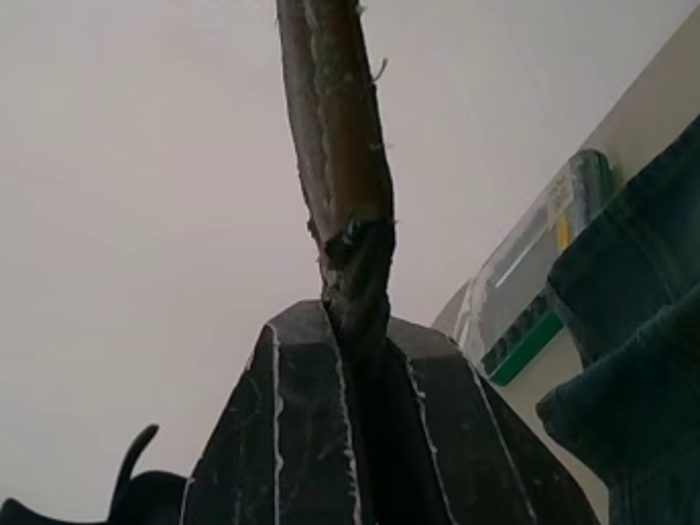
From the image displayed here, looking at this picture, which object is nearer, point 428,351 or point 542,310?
point 428,351

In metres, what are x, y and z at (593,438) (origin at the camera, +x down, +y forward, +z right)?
(0.085, 0.398, 0.117)

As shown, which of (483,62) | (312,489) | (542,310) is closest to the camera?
(312,489)

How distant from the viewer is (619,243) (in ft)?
1.588

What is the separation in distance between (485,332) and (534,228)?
8.6 centimetres

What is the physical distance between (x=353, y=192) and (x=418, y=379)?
1.8 cm

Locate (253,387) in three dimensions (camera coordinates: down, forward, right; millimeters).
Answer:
(11, 73, -9)

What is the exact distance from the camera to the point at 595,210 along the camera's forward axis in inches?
21.16

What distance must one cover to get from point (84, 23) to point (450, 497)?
0.929m

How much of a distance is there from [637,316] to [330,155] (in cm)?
41.1

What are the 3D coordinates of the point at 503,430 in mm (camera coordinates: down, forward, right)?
(15, 71, 13)

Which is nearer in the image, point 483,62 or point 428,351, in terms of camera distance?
point 428,351

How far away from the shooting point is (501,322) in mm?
589

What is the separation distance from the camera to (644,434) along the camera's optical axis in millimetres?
385

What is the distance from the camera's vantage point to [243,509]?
0.202ft

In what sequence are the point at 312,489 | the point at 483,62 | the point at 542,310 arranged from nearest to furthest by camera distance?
the point at 312,489, the point at 542,310, the point at 483,62

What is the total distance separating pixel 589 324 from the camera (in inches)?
19.18

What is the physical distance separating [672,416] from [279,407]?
345mm

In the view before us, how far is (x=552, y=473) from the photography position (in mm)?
69

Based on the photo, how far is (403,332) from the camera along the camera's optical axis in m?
0.082

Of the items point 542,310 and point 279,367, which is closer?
point 279,367

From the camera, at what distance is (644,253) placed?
0.468 metres

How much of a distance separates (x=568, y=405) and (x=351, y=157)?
1.153ft
